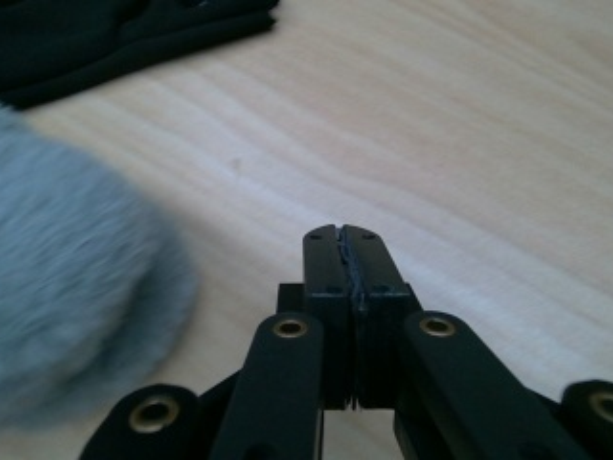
<question>Give me the direct distance from point (412, 372) to the mitten @ (4, 259).</question>
<answer>0.094 m</answer>
<question>quick q: point (106, 347) farther from cam than point (357, 269)? (Y/N)</question>
<answer>Y</answer>
<question>What's the depth to point (62, 232)?</question>
<answer>0.103 m</answer>
<question>Tell me the distance from the camera to the mitten @ (4, 259).</question>
<answer>0.097 m</answer>
<question>Ranking point (376, 127) and point (12, 259) by distance from the camera, which comes out farther?</question>
<answer>point (376, 127)</answer>
<question>checking depth order, point (62, 60) or point (412, 372) nearer the camera?</question>
<answer>point (412, 372)</answer>
